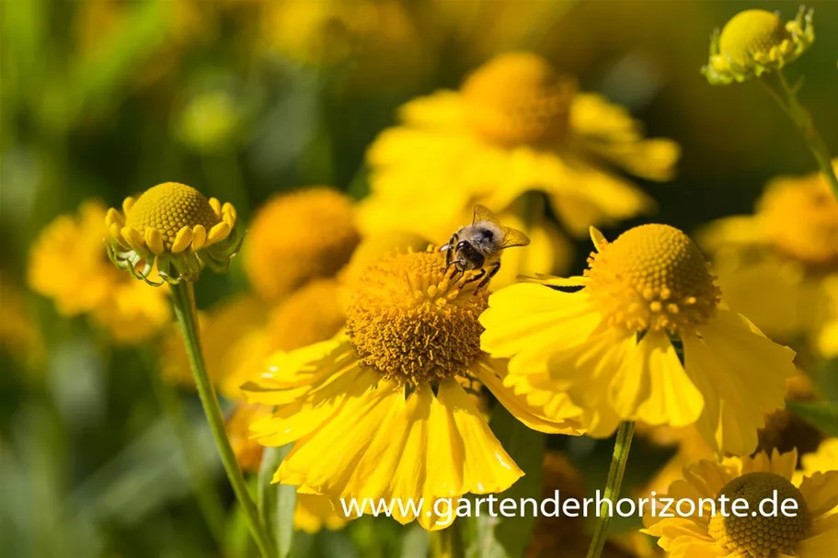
The estimated width of the drooping yellow petal @ [736, 379] is 1.3 centimetres.
From the viewpoint of this photo, the bee is 24.8 centimetres away.
Tip to tip, the drooping yellow petal @ [736, 379] measures about 1.9 centimetres.
The width across the flower center disc @ [417, 318] works out to 2.0 centimetres.
The yellow flower @ [395, 394] has a depth from the camera of 23.4 centimetres.
